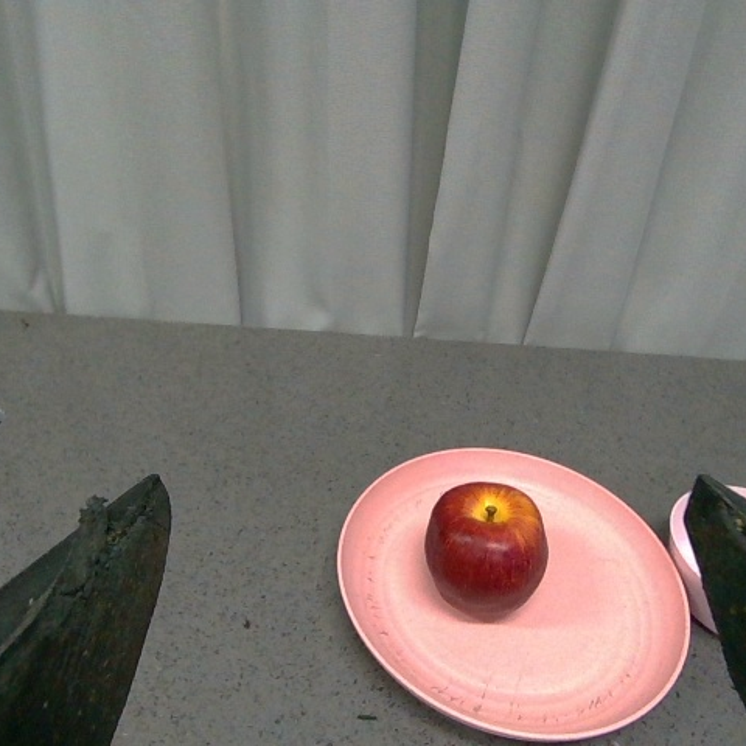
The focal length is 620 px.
1. If a grasp were aimed at the exact centre of this view, on which side of the plate at [588, 656] would the gripper close, left or right?
A: left B: right
A
2. A gripper heading camera-right to come level with the apple halts here. Which error is this, overshot or stopped short?
A: stopped short B: overshot
A
